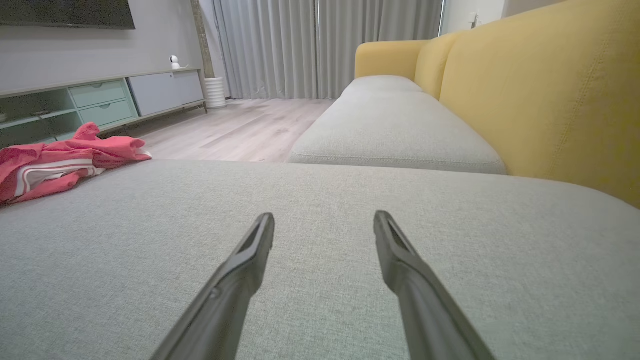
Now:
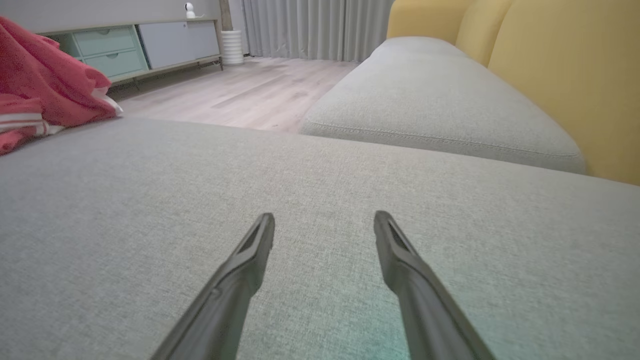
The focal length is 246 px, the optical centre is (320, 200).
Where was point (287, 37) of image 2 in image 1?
[265, 81]
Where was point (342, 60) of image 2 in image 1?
[317, 98]
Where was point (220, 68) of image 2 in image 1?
[204, 111]
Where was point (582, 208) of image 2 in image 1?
[472, 191]
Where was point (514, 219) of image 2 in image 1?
[426, 199]
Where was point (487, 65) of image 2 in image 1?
[438, 98]
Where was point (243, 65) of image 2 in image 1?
[226, 107]
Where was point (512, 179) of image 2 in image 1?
[433, 179]
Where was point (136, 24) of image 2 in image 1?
[126, 77]
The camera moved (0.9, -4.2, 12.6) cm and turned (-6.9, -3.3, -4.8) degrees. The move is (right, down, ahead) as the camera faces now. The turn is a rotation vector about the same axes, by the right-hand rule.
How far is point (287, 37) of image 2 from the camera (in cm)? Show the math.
Same point in image 1: (265, 81)
Lens distortion: small
Without the rotation = (265, 81) rotated by (6.9, 3.3, 4.8) degrees = (288, 40)
Shift in y = 40 - 37 = 3 px, too small to triangulate
Estimated depth ~ 338.9 cm
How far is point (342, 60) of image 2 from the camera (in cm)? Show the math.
Same point in image 1: (317, 98)
Lens distortion: small
Without the rotation = (317, 98) rotated by (6.9, 3.3, 4.8) degrees = (342, 62)
Shift in y = 62 - 60 = 2 px, too small to triangulate
Estimated depth ~ 333.3 cm
